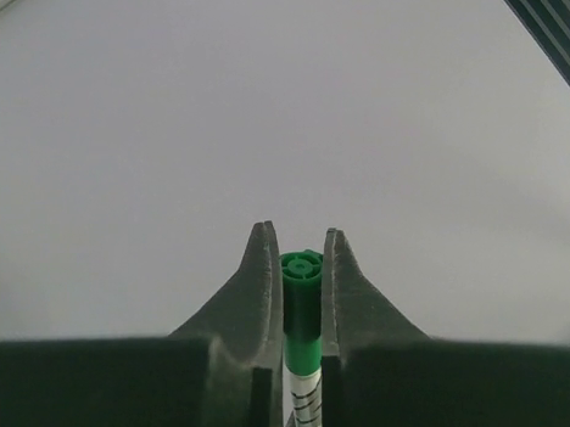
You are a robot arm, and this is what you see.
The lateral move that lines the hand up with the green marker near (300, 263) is 1 mm left.
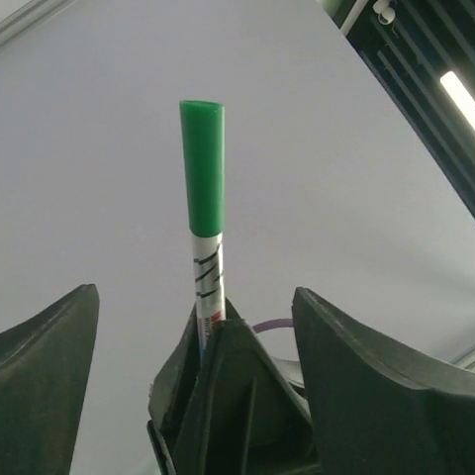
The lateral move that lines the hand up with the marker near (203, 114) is 2 mm right.
